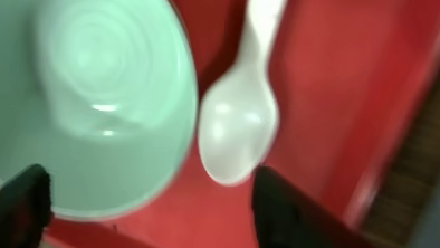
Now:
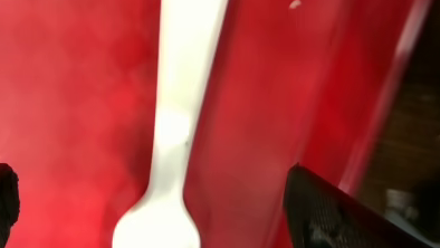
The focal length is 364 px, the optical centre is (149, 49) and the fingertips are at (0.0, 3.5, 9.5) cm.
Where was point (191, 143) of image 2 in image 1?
[280, 18]
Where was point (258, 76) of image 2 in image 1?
out of view
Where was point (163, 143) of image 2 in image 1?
[254, 13]
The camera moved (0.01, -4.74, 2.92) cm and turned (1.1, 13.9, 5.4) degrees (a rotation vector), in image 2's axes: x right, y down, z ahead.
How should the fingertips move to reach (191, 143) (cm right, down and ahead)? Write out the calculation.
Match in image 1: (280, 18)
Lens distortion: small
Corrected for the turn = (280, 18) rotated by (-1.1, -13.9, -5.4) degrees = (184, 19)
Shift in y = 19 - 143 = -124 px
Pixels from centre = 19 - 49 = -30 px
Depth = (focal length * move down - pixels from centre * move ahead) / shift = (364 * (-4.74) - (-30) * 2.92) / (-124) = (-1725.36 - (-87.6)) / (-124) = -1637.76 / (-124) = 13.2 cm
Right of the camera = (x - centre x) * depth / focal length = (191 - 149) * 13.2 / 364 = 1.5 cm
Down from the camera = (y - centre y) * depth / focal length = (143 - 49) * 13.2 / 364 = 3.4 cm
From the fingertips = (right, down, depth) - fingertips = (1.5, 3.4, 13.2) - (0.0, 3.5, 9.5) = (1.5, -0.1, 3.7) cm
Between the fingers? no
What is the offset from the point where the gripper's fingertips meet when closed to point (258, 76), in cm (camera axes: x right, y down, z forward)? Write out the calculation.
Match in image 1: out of view, so can't triangulate
Estimated depth ≈ 12.9 cm
Right of the camera = (x - centre x) * depth / focal length = (258 - 149) * 12.9 / 364 = 3.9 cm
Down from the camera = (y - centre y) * depth / focal length = (76 - 49) * 12.9 / 364 = 1.0 cm
From the fingertips = (right, down, depth) - fingertips = (3.9, 1.0, 12.9) - (0.0, 3.5, 9.5) = (3.9, -2.5, 3.4) cm
Between the fingers? no
